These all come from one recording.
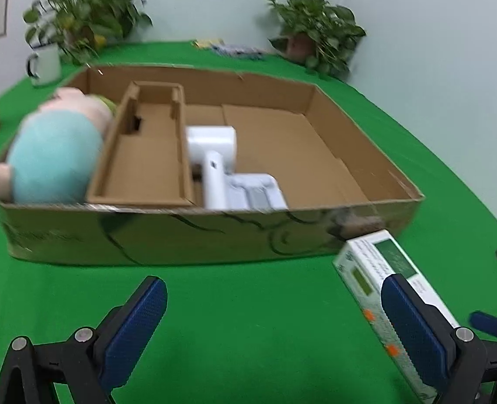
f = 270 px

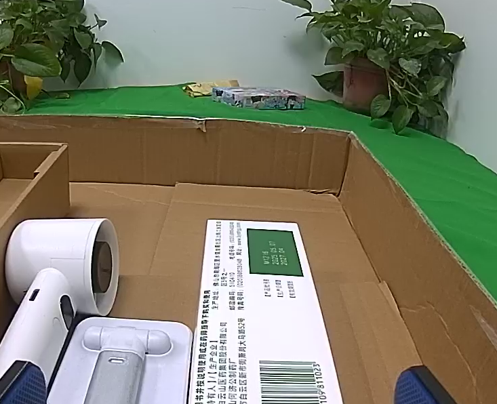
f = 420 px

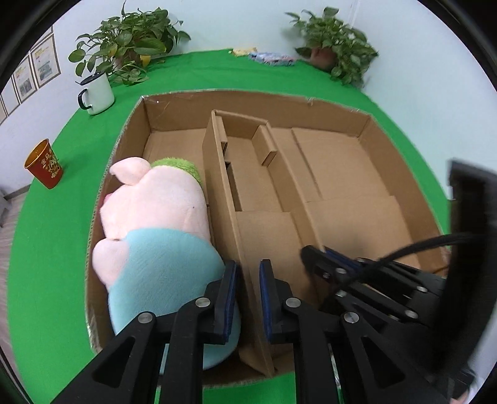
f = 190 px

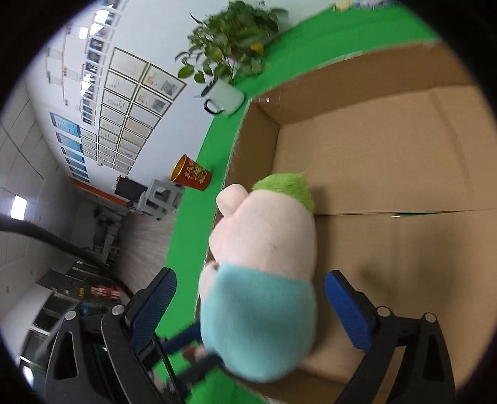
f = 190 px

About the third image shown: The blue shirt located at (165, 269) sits 11.1cm from the camera.
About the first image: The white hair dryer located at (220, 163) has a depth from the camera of 30.1cm.
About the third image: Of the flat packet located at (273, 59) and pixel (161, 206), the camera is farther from the flat packet located at (273, 59).
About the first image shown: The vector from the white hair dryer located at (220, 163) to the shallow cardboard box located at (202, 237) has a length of 11.2cm.
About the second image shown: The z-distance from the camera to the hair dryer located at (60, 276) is 20.3cm.
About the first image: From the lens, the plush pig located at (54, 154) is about 18.4cm away.
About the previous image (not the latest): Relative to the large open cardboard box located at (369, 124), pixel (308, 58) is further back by 45.1cm.
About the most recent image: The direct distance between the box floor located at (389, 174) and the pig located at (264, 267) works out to 15.4cm.
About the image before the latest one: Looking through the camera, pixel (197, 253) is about 12.8cm away.
